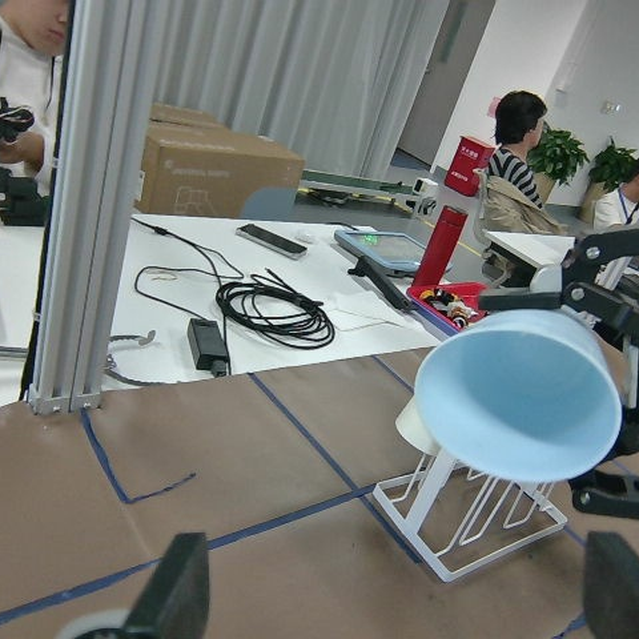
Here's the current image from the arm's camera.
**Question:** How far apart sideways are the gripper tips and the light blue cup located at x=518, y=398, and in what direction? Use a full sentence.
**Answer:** The left/right displacement of the light blue cup located at x=518, y=398 relative to the tool tip is 7.3 cm to the right.

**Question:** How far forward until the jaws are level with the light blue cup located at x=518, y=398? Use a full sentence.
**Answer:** The along-axis distance from the fingertips to the light blue cup located at x=518, y=398 works out to 17.0 cm.

